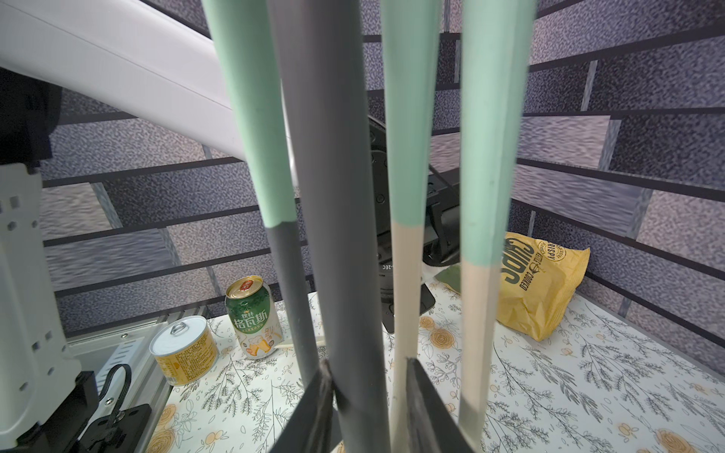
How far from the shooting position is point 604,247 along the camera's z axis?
0.45 meters

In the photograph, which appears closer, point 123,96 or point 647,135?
point 123,96

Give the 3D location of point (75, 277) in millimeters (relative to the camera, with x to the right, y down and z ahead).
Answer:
(-532, 83, 464)

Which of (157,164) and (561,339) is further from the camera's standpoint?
(157,164)

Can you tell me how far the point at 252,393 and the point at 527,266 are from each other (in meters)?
0.48

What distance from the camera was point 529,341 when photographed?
39.5 centimetres

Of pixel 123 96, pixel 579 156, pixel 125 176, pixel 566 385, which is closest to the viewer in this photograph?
pixel 123 96

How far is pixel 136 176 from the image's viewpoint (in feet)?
1.44

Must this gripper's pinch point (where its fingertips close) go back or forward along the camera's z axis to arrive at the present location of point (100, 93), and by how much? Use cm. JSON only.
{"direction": "forward", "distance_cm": 4.9}

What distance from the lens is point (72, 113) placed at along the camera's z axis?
390 millimetres

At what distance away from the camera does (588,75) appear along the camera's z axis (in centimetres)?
43.1

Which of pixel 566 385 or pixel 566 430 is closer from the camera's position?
pixel 566 430

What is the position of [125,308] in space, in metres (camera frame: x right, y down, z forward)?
(-0.481, 0.150, 0.507)

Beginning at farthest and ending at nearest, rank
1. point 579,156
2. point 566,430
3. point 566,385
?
point 579,156 > point 566,385 > point 566,430

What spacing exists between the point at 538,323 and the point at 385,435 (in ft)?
1.33

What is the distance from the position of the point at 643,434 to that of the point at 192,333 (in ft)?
1.93

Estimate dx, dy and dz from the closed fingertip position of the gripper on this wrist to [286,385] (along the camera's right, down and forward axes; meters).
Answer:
(-0.116, 0.162, 0.274)

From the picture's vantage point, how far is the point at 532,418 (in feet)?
0.99

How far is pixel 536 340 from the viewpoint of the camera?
0.38 meters

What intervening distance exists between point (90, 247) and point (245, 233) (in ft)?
0.85

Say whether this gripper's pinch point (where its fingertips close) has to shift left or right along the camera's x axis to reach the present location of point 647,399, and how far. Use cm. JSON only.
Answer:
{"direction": "right", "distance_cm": 34.1}

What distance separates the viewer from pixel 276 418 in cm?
33.0

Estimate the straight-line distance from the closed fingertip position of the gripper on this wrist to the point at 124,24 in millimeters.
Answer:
205

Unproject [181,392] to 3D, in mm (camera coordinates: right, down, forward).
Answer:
(-274, 228, 376)

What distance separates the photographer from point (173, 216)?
475mm

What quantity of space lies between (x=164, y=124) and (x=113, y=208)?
1.415 ft

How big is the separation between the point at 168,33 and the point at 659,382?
59.2 cm
